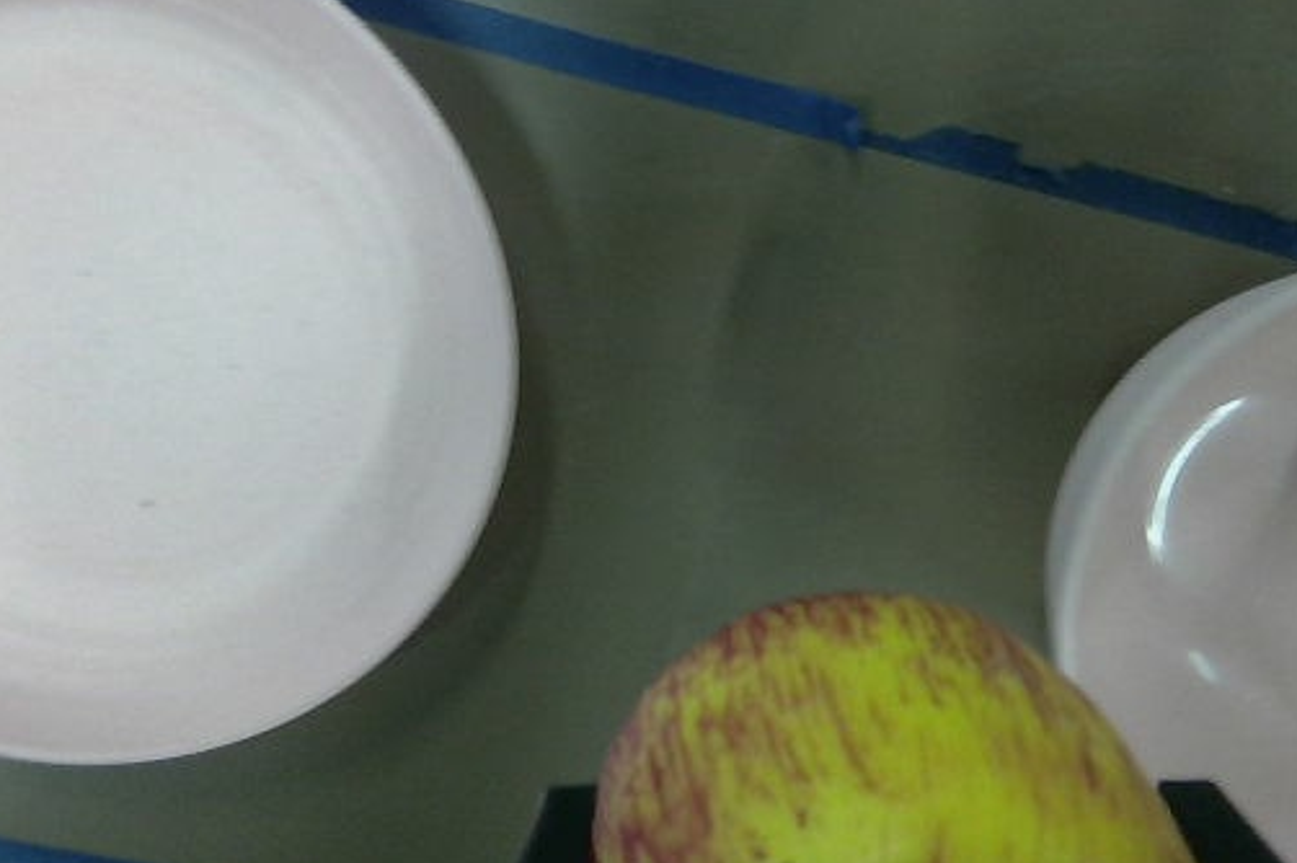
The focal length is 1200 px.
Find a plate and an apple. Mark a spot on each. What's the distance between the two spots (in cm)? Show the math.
Plate: pixel (233, 329), depth ≈ 27.3 cm
Apple: pixel (869, 815), depth ≈ 12.7 cm
Gap across the image ≈ 14.8 cm
Depth gap = 27.3 - 12.7 = 14.6 cm
Straight-line distance = sqrt(gap across the image^2 + depth gap^2) = sqrt(14.8^2 + 14.6^2) = 20.8 cm
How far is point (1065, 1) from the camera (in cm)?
27.4
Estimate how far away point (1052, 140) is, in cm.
28.1
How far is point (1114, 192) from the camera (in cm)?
28.4
